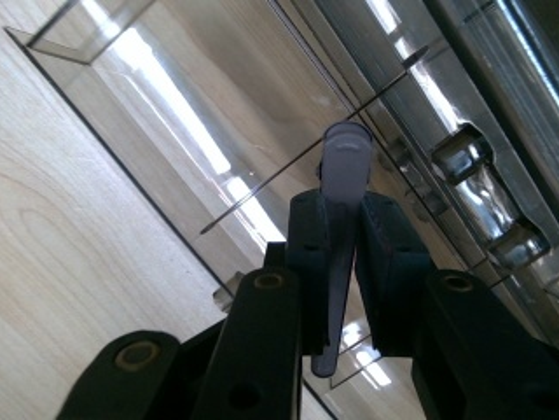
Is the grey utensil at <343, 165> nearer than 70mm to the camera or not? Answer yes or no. no
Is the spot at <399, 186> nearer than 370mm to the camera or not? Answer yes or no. yes
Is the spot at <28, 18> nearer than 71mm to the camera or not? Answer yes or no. no
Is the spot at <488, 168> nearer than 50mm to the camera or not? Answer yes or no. no
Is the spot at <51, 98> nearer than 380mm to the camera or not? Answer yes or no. yes
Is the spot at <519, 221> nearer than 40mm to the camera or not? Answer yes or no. no
